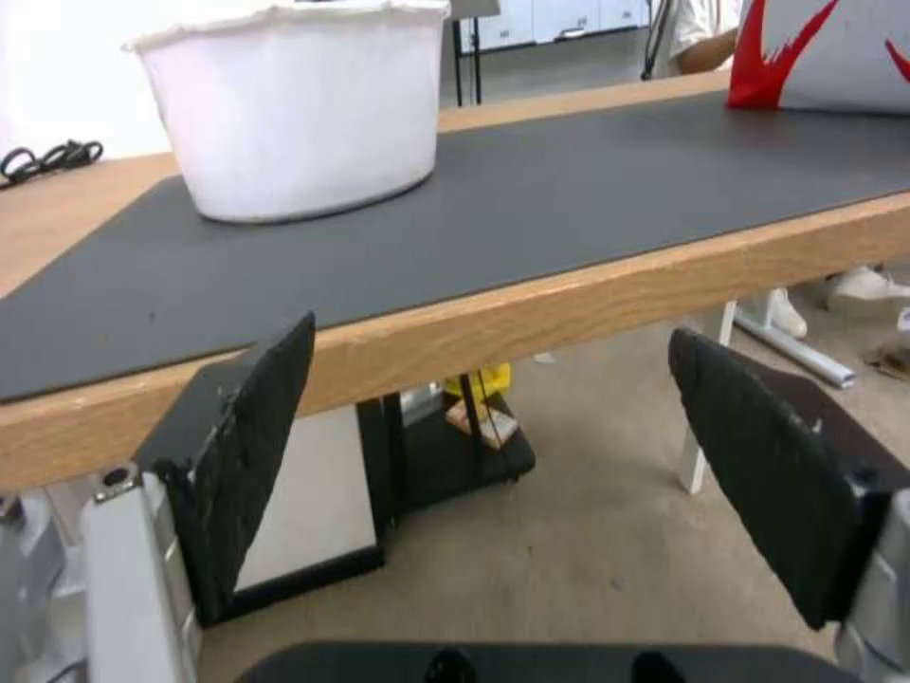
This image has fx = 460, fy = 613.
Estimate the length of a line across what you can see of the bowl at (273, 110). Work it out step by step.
Actual span ≈ 19.0 cm
Edge pixels: (161, 118), (439, 100)
Span in the image = √((439 − 161)² + (118 − 100)²) = 279 px
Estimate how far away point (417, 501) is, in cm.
115.5
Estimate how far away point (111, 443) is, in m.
0.18
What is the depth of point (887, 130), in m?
0.37
